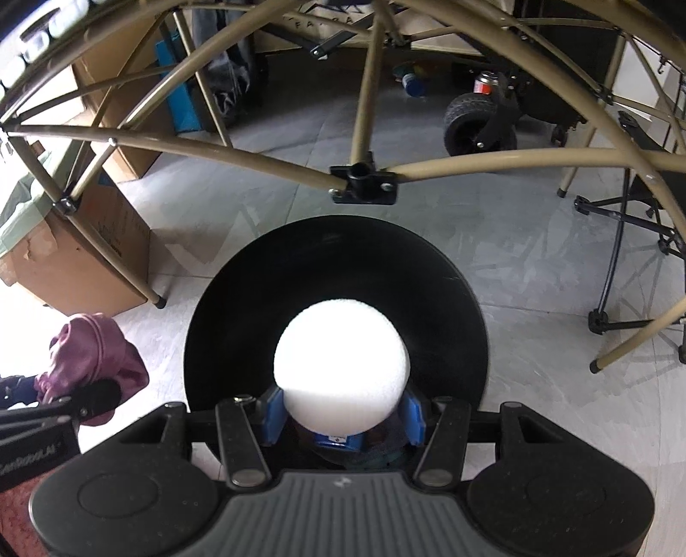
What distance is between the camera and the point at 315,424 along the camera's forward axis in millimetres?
117

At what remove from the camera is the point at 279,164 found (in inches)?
8.29

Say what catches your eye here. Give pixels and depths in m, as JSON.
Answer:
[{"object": "open black bin", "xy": [335, 266], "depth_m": 0.303}, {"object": "white foam ball", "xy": [341, 364], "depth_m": 0.117}, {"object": "black wheeled cart", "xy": [476, 122], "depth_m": 0.553}, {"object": "black folding stand", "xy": [599, 322], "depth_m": 0.450}]

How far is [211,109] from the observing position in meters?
0.580

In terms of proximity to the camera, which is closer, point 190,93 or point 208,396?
point 208,396

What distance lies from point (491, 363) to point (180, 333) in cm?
54.5

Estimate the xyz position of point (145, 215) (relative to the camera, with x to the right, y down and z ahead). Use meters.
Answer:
(-0.521, -0.246, 0.695)

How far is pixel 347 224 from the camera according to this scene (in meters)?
0.260

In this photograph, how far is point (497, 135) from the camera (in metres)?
0.536

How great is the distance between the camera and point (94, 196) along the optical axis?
1.420ft

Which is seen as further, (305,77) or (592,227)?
(305,77)

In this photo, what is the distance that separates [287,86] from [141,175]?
0.586m

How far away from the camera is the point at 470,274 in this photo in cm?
53.6

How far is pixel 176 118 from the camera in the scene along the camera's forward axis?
2.641 feet

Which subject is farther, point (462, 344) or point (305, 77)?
point (305, 77)

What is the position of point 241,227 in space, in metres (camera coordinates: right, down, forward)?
(-0.217, -0.171, 0.631)

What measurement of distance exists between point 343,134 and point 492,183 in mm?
397

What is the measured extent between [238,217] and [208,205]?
4.16 inches
